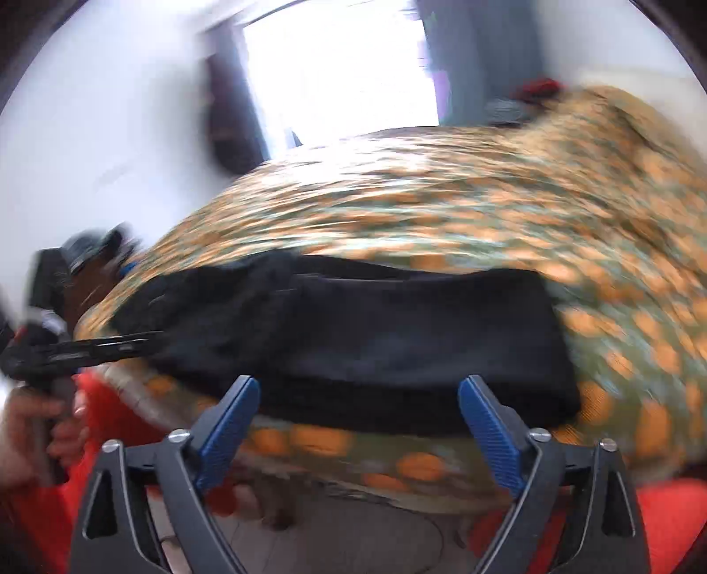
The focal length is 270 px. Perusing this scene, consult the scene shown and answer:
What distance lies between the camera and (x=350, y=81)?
2.133 m

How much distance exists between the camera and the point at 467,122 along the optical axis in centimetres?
174.3

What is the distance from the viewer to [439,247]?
322mm

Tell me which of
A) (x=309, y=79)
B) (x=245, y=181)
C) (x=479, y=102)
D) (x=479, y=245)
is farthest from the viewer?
(x=309, y=79)

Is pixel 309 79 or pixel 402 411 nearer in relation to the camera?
pixel 402 411

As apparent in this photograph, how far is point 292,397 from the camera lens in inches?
7.46

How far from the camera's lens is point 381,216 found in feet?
1.436

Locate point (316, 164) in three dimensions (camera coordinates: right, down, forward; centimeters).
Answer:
(-15.5, -53.6, 94.9)

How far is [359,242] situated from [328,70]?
2.973 metres

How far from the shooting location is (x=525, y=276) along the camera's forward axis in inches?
8.70

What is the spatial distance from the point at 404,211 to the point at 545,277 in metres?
0.263

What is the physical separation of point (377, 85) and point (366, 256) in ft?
8.953

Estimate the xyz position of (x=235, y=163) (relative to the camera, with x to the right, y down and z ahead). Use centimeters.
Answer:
(-121.1, -140.1, 227.3)

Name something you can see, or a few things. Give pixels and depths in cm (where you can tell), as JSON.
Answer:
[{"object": "bright window", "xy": [340, 71]}, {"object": "orange-and-green patterned cover", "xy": [530, 207], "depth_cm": 39.0}]

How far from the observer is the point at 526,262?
264mm

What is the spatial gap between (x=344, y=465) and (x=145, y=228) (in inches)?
94.59

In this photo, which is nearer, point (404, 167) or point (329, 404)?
point (329, 404)

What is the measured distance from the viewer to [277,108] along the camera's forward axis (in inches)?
100.63
